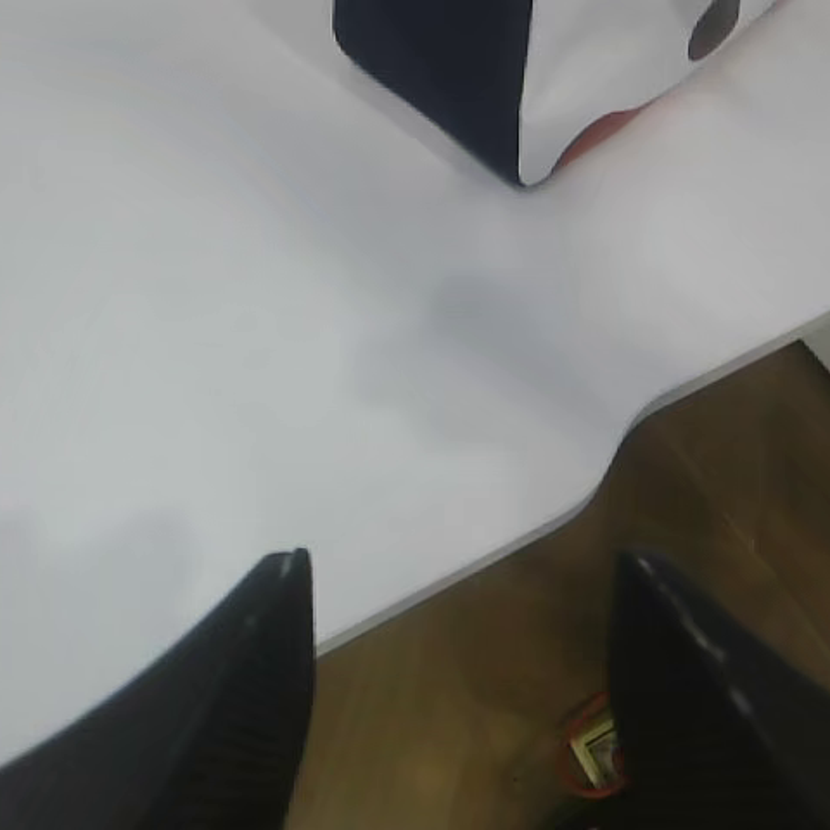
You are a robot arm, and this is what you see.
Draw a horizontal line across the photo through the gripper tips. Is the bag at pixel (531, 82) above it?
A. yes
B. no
A.
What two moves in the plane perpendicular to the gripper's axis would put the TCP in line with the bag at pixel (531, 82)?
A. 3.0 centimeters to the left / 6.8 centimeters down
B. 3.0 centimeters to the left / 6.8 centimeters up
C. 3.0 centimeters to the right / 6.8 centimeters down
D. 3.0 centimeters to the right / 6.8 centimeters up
D.
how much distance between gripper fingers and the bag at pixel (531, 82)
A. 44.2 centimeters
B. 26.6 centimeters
B.
